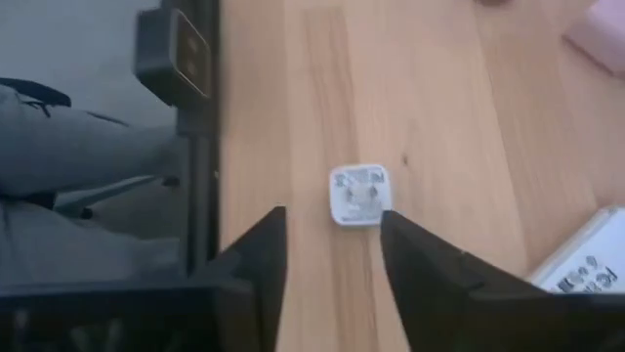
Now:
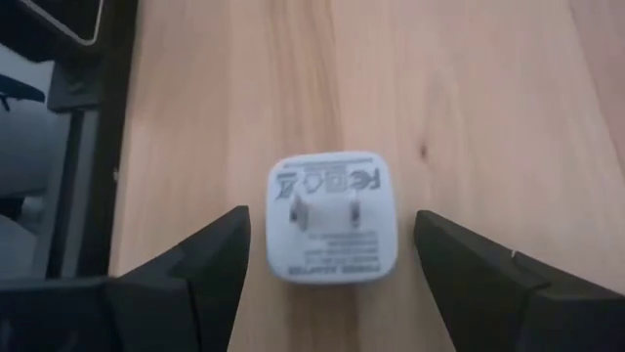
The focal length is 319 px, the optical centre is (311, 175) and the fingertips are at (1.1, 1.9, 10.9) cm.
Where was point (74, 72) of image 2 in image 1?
[192, 112]
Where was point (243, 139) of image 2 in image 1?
[299, 152]
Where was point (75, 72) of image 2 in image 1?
[193, 112]
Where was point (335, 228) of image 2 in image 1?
[363, 200]
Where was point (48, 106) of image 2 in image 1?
[176, 131]
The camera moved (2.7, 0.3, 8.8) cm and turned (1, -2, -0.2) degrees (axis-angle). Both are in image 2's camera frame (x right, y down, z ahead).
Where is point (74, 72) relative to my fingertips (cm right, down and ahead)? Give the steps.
Match in image 1: (192, 112)
Lens distortion: small
Without the rotation = (192, 112) rotated by (-1, 2, 0.2) degrees = (205, 118)
Parallax in x = 205 - 74 = 131 px
Pixels from centre = 205 - 311 = -106 px
Depth = (focal length * move right - pixels from centre * move ahead) / parallax = (319 * 2.7 - (-106) * 8.8) / 131 = (861.3 - (-932.8)) / 131 = 1794.1 / 131 = 13.7 cm
Right of the camera = (x - centre x) * depth / focal length = (74 - 311) * 13.7 / 319 = -10.2 cm
Down from the camera = (y - centre y) * depth / focal length = (72 - 175) * 13.7 / 319 = -4.4 cm
From the fingertips = (right, down, depth) - fingertips = (-10.2, -4.4, 13.7) - (1.1, 1.9, 10.9) = (-11.3, -6.3, 2.8) cm
Between the fingers? no
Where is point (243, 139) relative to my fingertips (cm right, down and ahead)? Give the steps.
Match in image 1: (299, 152)
Lens distortion: small
Without the rotation = (299, 152) rotated by (-1, 2, 0.2) degrees = (310, 158)
Parallax in x = 310 - 243 = 67 px
Pixels from centre = 310 - 311 = -1 px
Depth = (focal length * move right - pixels from centre * move ahead) / parallax = (319 * 2.7 - (-1) * 8.8) / 67 = (861.3 - (-8.8)) / 67 = 870.1 / 67 = 13.0 cm
Right of the camera = (x - centre x) * depth / focal length = (243 - 311) * 13.0 / 319 = -2.8 cm
Down from the camera = (y - centre y) * depth / focal length = (139 - 175) * 13.0 / 319 = -1.5 cm
From the fingertips = (right, down, depth) - fingertips = (-2.8, -1.5, 13.0) - (1.1, 1.9, 10.9) = (-3.9, -3.4, 2.1) cm
Between the fingers? no
